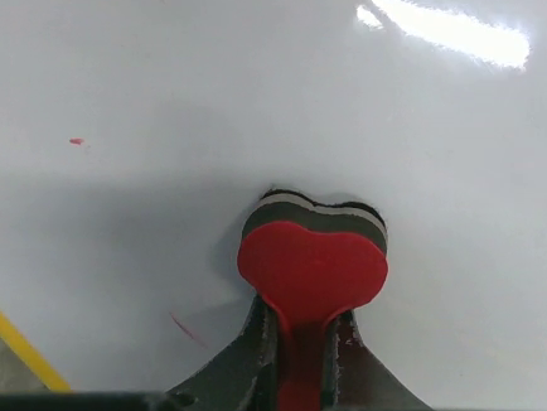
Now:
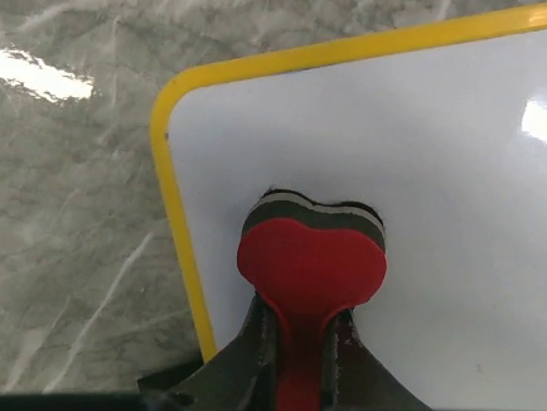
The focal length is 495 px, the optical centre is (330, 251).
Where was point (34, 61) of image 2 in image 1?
out of view
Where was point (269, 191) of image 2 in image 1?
moved
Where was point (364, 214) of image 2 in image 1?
moved
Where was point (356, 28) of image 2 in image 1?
out of view
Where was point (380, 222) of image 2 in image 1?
moved
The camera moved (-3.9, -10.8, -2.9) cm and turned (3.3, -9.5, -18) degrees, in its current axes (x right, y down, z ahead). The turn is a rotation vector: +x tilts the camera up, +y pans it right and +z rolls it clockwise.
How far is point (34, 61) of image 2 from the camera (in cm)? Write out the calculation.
In image 1: out of view, so can't triangulate
Depth by eye ≈ 15.2 cm
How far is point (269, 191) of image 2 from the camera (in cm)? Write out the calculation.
In image 1: it moved, so can't triangulate
Depth by eye ≈ 13.9 cm
